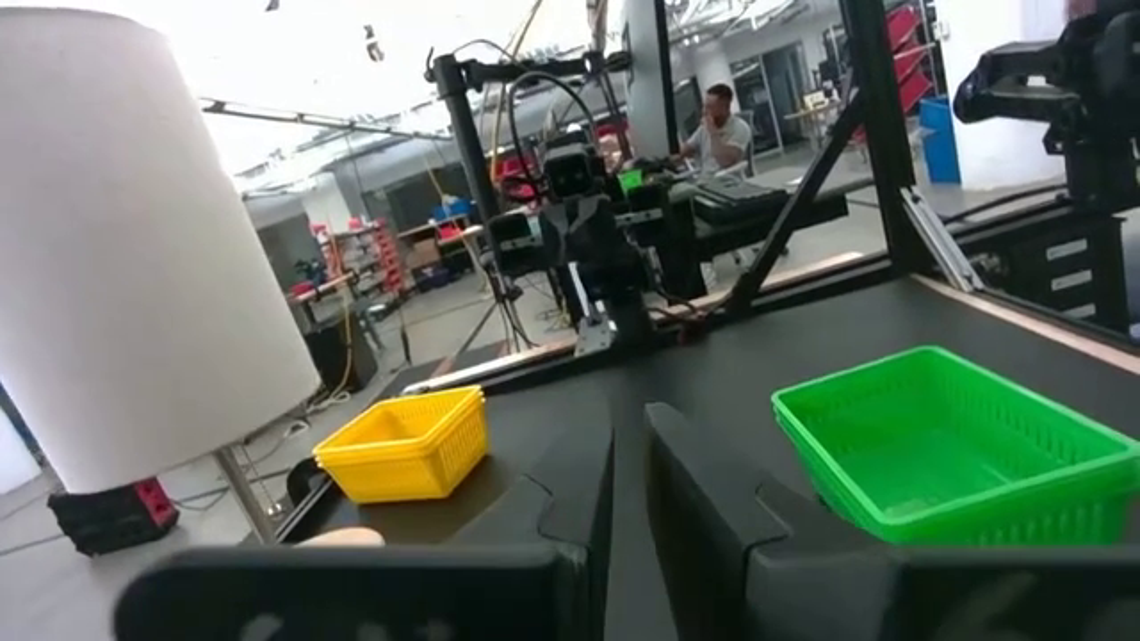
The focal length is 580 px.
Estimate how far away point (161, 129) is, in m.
0.324
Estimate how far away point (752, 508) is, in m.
0.065
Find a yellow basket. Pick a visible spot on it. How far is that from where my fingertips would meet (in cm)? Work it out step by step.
Where the fingertips would meet: at (628, 427), depth: about 11.0 cm
Yellow basket: at (401, 454), depth: about 54.0 cm
Ahead = object depth - fingertip depth = 54.0 - 11.0 = 43.0 cm
Right of the fingertips: about -17.3 cm
Down from the fingertips: about 10.2 cm
Straight-line distance = sqrt(ahead^2 + right^2 + down^2) = sqrt(43.0^2 + (-17.3)^2 + 10.2^2) = 47.5 cm
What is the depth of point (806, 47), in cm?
363.4
